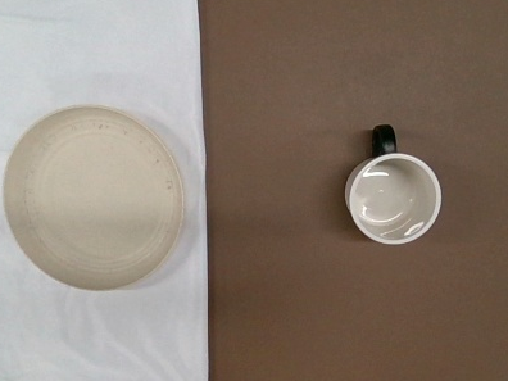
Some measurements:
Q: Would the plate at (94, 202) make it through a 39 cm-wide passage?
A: Yes.
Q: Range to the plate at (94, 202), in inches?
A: 24.6 in.
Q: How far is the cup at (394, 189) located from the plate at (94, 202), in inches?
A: 14.6 in.
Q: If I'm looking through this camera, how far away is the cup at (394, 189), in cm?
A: 59.5 cm.
